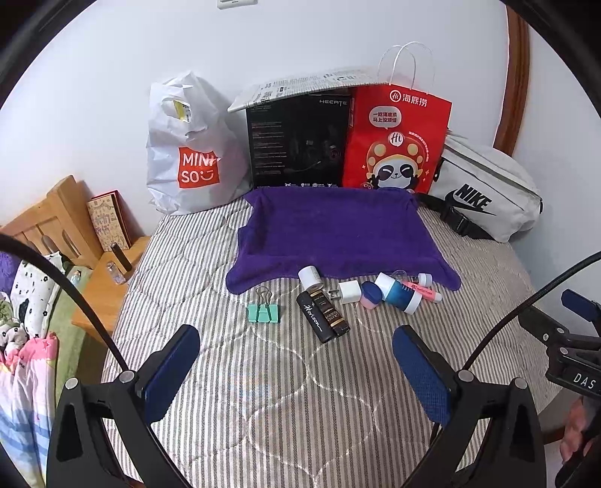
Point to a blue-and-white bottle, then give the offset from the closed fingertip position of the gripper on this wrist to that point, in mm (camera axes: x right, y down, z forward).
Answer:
(398, 293), offset (146, 12, 173)

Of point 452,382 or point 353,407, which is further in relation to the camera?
point 353,407

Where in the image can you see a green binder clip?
(264,312)

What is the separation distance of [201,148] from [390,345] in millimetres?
441

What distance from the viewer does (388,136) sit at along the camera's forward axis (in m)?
0.412

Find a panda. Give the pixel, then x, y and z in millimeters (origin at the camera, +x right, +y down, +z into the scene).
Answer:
(394, 139), at (212, -261, 414)

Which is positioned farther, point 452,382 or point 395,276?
point 395,276

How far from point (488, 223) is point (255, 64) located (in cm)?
66.8

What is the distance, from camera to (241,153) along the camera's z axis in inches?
17.51

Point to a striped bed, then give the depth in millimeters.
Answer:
(263, 394), 243 millimeters

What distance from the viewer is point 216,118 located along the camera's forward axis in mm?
344

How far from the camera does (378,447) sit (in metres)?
0.191

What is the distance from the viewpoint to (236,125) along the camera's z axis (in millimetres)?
428

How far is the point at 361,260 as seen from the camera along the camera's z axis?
0.338 m

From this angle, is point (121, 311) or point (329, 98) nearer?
point (121, 311)

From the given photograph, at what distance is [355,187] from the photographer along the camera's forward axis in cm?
50.1

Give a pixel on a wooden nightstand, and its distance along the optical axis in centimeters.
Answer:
(101, 297), 52.9 centimeters

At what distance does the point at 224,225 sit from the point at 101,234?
1.923 feet

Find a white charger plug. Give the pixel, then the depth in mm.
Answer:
(348, 293), 314 mm

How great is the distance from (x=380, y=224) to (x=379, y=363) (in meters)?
0.280

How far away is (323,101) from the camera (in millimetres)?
372

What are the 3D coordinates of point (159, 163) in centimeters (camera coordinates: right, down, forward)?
(-28.3, -20.1, 38.5)

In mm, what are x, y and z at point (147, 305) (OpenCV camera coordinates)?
(-249, 75, 322)
